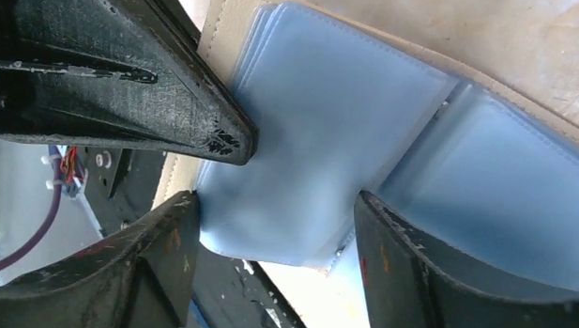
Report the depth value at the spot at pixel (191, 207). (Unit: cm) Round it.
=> around 13 centimeters
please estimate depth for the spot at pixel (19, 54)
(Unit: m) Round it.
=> around 0.11 meters
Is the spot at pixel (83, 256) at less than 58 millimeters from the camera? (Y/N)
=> N
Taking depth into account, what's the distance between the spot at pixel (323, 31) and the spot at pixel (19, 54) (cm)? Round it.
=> around 9 centimeters
